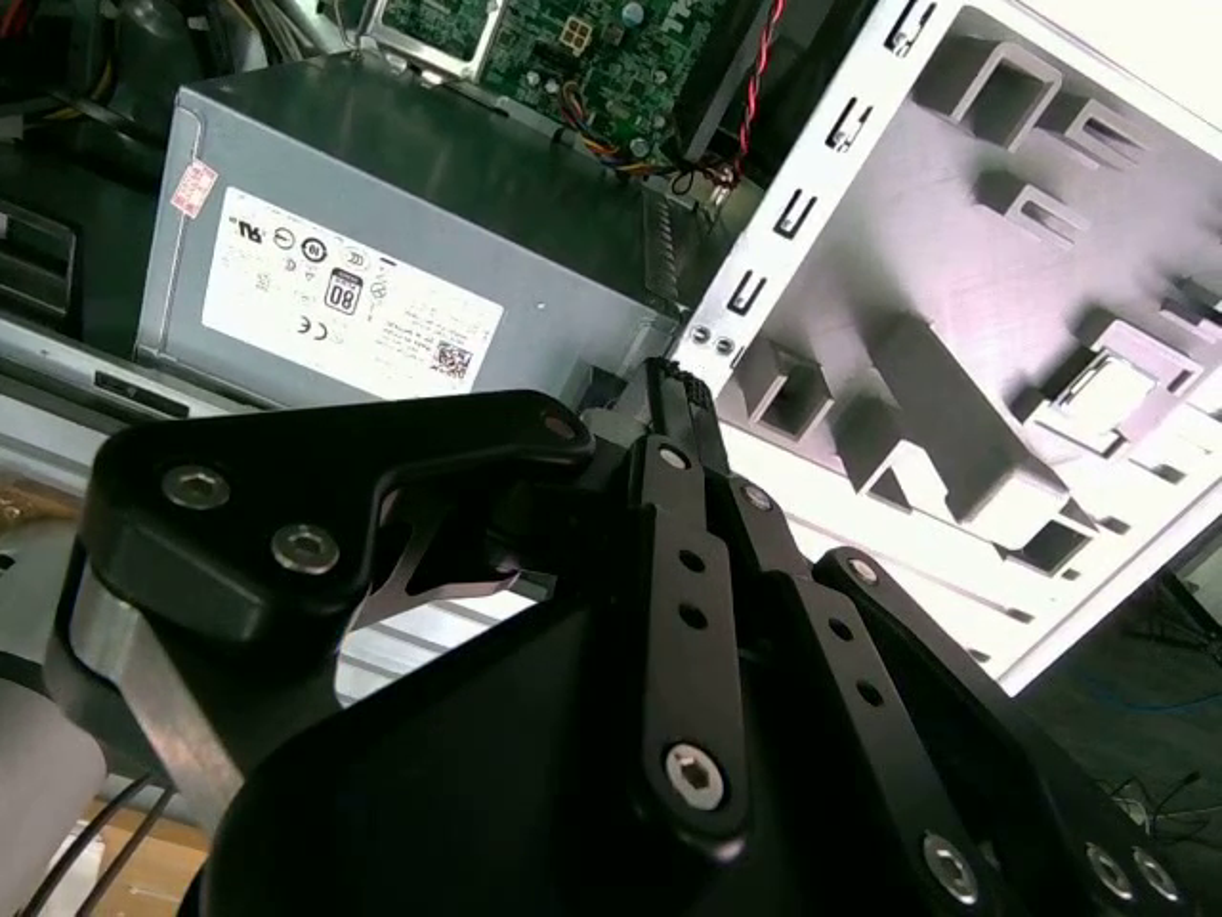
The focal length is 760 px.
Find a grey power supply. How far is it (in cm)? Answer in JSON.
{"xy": [371, 237], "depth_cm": 20.0}
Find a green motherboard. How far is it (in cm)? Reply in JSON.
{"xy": [631, 52], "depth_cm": 29.9}
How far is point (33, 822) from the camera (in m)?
0.355
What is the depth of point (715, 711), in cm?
7.1
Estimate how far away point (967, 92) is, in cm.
28.0
